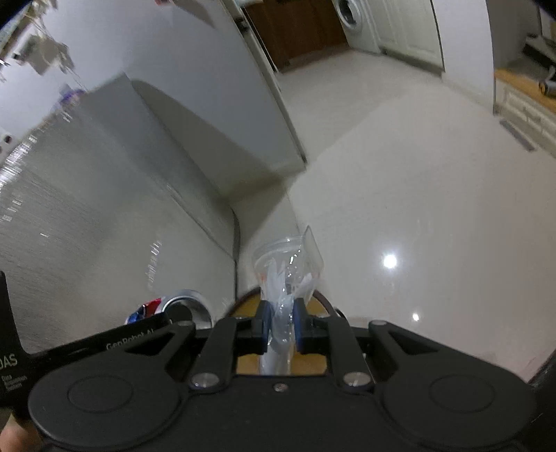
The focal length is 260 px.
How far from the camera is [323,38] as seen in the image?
2.205 metres

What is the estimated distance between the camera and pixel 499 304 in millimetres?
494

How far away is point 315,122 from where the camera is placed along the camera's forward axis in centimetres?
133.4

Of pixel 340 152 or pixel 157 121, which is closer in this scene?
pixel 157 121

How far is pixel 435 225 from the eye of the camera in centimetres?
71.2

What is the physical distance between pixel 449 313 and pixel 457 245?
0.215 metres

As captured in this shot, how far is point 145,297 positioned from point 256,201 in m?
0.724

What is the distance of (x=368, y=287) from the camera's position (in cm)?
69.4

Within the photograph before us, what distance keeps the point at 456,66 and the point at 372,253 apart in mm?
1239

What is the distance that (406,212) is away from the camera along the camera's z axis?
782 millimetres

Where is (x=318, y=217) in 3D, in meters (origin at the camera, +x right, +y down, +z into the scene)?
(0.120, -0.084, 0.918)

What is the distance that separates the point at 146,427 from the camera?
36 mm

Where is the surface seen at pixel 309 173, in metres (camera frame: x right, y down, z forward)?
(0.107, -0.292, 1.084)

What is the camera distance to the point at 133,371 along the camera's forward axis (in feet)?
0.176

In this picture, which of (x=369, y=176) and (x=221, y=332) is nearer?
(x=221, y=332)

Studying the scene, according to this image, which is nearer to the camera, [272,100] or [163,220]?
[163,220]

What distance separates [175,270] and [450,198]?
86.8 cm
